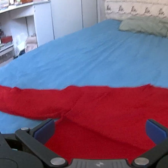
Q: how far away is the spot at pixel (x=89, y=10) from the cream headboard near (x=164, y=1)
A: ~87.1 centimetres
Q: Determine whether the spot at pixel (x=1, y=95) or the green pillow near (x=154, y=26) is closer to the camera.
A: the spot at pixel (x=1, y=95)
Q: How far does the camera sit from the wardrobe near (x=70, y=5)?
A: ~124.5 centimetres
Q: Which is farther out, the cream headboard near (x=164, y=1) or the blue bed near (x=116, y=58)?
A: the cream headboard
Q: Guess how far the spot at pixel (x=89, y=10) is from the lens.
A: ~154.6 centimetres
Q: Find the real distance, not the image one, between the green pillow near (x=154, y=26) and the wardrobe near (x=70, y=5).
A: ~81.3 centimetres
